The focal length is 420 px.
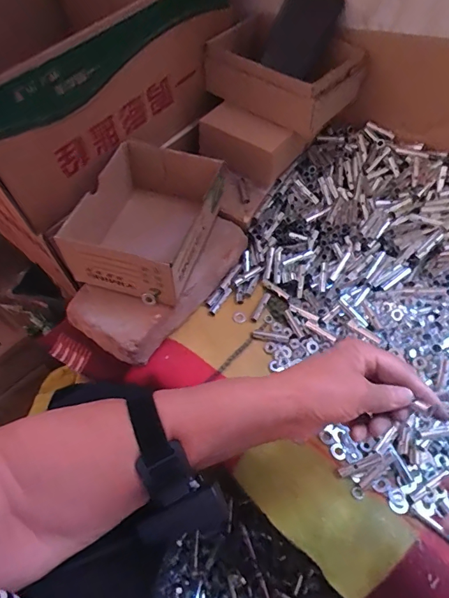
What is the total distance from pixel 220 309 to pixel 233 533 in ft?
1.068

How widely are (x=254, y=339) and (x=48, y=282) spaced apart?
754 millimetres

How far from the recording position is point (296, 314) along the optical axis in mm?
534

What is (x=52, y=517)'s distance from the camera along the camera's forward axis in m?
0.307

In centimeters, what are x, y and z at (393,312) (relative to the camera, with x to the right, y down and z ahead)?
(19.7, 1.5, 48.6)

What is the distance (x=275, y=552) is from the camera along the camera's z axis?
0.571 meters

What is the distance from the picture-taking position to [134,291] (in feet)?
1.575

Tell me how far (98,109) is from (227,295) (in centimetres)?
27.3

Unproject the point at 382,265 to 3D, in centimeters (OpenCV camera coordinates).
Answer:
(20.2, -4.3, 53.3)

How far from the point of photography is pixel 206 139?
59.9cm

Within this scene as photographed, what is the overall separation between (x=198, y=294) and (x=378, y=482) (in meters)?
0.286

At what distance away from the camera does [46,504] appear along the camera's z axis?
305 millimetres

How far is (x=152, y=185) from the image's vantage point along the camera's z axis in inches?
23.44

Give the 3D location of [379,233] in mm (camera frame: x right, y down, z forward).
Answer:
(203, -85, 546)

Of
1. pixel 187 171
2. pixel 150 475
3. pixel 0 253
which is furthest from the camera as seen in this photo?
pixel 0 253

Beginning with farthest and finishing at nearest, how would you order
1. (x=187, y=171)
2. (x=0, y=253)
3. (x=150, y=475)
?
(x=0, y=253) > (x=187, y=171) > (x=150, y=475)

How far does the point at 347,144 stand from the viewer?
62.1 centimetres

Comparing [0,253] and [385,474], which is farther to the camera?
[0,253]

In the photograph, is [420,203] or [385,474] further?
[420,203]

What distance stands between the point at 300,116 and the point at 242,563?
0.599m

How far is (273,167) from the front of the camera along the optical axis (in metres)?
0.569

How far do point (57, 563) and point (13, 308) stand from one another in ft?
3.005

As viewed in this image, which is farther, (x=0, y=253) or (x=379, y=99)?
(x=0, y=253)
